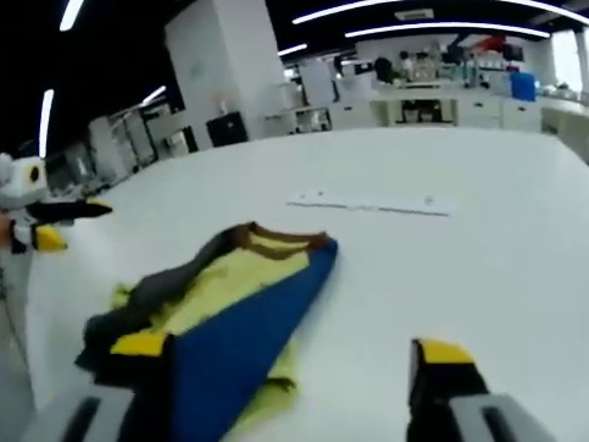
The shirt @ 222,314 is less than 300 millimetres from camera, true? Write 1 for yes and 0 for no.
1
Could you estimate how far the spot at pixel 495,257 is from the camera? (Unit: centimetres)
22.9 centimetres
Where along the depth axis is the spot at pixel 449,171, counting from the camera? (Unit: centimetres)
44.5 centimetres
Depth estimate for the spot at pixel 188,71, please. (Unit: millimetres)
2512 millimetres
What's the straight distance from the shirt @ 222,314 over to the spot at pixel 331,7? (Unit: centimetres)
491.0 centimetres
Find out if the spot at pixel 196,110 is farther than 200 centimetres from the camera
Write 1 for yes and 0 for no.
1
